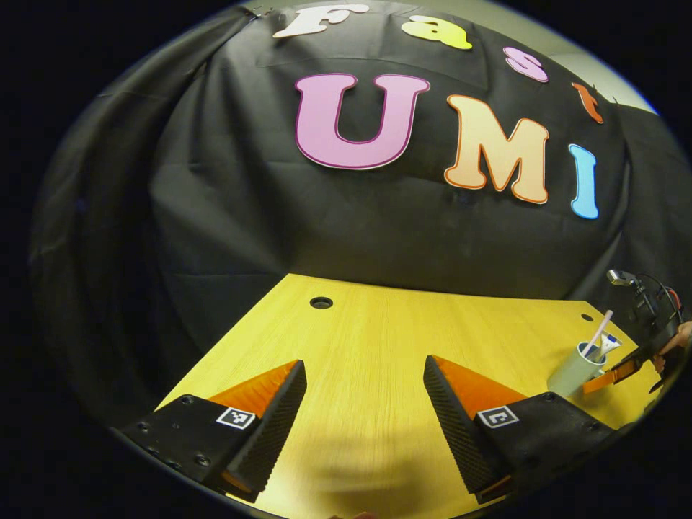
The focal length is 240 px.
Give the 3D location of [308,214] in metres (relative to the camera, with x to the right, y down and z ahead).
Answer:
(-0.096, -0.128, 0.562)

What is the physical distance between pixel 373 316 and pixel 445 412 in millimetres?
421

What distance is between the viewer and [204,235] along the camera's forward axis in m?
0.56

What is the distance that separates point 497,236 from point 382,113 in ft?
1.52

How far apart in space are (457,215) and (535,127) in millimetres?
416

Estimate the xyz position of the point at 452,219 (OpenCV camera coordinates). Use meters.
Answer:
(0.263, -0.117, 0.525)

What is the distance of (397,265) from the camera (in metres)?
0.60

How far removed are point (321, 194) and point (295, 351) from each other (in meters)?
0.40

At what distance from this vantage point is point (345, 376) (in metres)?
0.32

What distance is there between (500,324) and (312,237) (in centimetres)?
55.1

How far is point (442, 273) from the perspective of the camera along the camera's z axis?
0.59 meters

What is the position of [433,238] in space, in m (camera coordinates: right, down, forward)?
(0.222, -0.061, 0.556)

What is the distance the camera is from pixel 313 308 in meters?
0.52

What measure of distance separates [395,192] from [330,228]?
189mm

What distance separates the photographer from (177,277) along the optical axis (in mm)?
612

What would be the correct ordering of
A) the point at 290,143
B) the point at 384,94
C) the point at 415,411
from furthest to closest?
the point at 290,143 > the point at 384,94 > the point at 415,411

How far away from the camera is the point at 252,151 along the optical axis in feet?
1.57

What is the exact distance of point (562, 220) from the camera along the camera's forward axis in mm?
459

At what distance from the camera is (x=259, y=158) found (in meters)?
0.49

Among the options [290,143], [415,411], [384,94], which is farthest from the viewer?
[290,143]

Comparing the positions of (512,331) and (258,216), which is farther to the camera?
(258,216)

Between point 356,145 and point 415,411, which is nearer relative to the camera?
point 415,411
